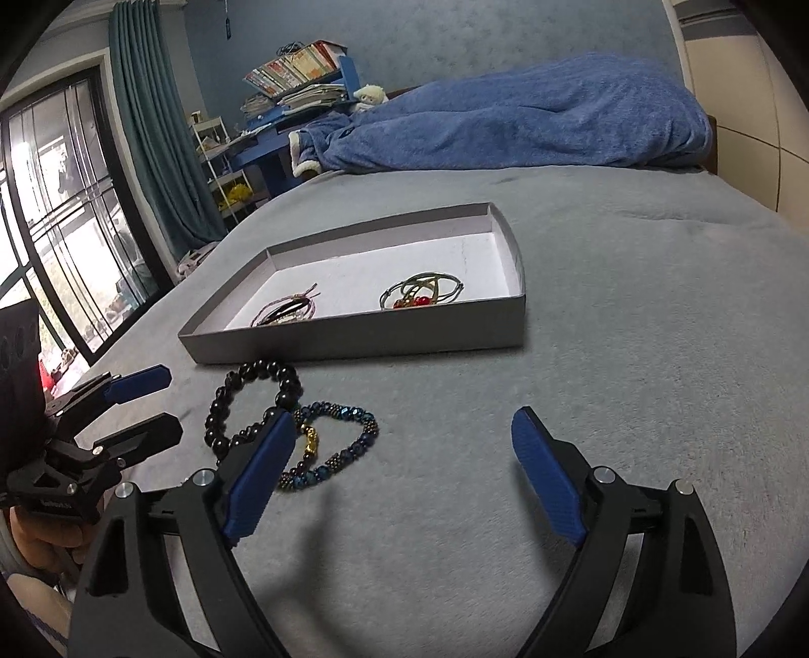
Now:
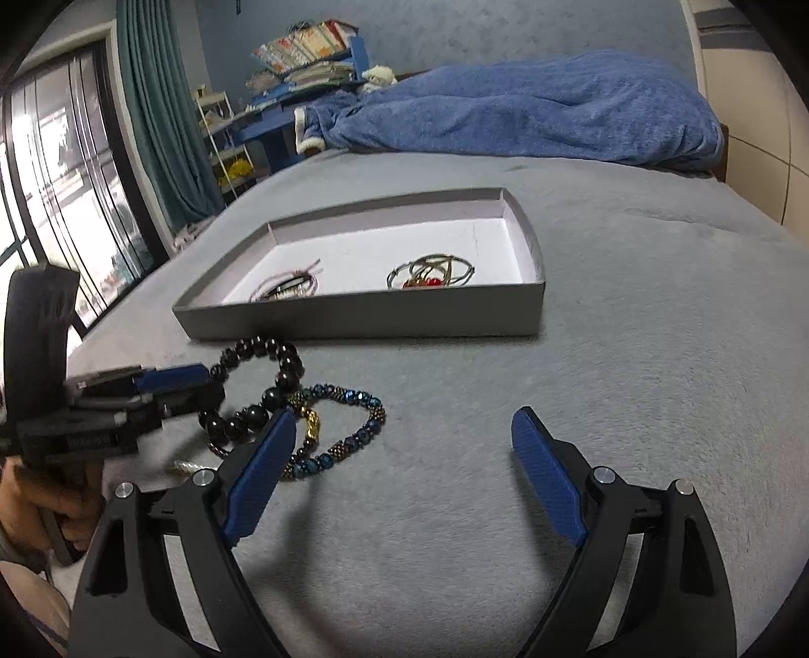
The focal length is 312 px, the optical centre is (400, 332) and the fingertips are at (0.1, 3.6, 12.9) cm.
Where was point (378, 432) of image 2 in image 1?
[371, 445]
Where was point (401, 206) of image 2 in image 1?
[394, 226]
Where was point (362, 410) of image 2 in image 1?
[357, 424]
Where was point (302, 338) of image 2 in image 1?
[301, 360]
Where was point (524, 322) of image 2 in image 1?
[509, 334]
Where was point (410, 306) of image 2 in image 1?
[402, 325]
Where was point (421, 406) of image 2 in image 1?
[412, 419]
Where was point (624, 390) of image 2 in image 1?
[609, 394]
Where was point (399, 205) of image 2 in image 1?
[392, 226]
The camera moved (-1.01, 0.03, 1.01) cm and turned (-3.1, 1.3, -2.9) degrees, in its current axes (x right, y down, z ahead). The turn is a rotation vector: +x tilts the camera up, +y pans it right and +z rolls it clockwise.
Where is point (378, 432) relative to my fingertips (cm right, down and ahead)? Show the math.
In image 1: (371, 445)
Lens distortion: small
Corrected for the turn = (371, 445) rotated by (3.1, -1.3, 2.9) degrees = (359, 425)
Parallax in x = 359 − 378 = -19 px
Pixels from centre = 359 − 400 = -41 px
Depth = (focal length × move right − pixels from centre × move ahead) / parallax = (312 × (-1.01) − (-41) × 1.01) / (-19) = (-315.12 − (-41.41)) / (-19) = -273.71 / (-19) = 14.4 cm
Right of the camera ≈ -1.1 cm
Down from the camera ≈ 4.8 cm
From the fingertips = (right, down, depth) − fingertips = (-1.1, 4.8, 14.4) − (0.1, 3.6, 12.9) = (-1.2, 1.2, 1.5) cm
Between the fingers? maybe
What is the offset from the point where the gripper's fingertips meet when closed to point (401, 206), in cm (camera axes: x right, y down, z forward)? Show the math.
In image 1: (394, 226)
Lens distortion: small
Corrected for the turn = (394, 226) rotated by (3.1, -1.3, 2.9) degrees = (393, 206)
Parallax in x = 393 − 401 = -8 px, too small to triangulate
Depth by eye ≈ 32.2 cm
Right of the camera ≈ 0.1 cm
Down from the camera ≈ -13.8 cm
From the fingertips = (right, down, depth) − fingertips = (0.1, -13.8, 32.2) − (0.1, 3.6, 12.9) = (0.0, -17.4, 19.3) cm
Between the fingers? no
